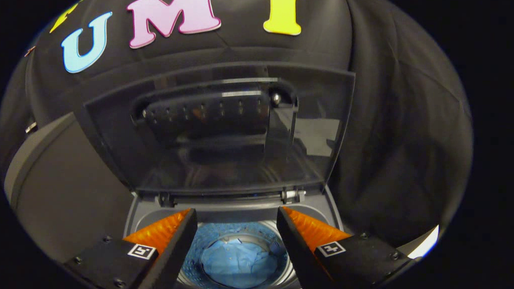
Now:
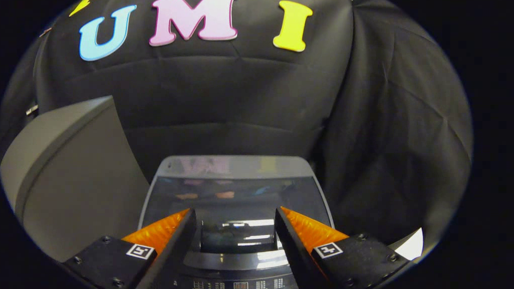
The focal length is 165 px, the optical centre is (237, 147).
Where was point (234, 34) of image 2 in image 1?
[218, 24]
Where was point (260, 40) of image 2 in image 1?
[249, 27]
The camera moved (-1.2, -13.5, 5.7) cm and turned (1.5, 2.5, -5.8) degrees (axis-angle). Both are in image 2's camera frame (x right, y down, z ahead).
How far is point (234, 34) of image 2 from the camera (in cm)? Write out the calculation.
Match in image 1: (218, 24)
Lens distortion: too large to triangulate
Depth by eye ≈ 41.7 cm
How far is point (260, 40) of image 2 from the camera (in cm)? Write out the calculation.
Match in image 1: (249, 27)
Lens distortion: too large to triangulate
Depth by eye ≈ 43.8 cm
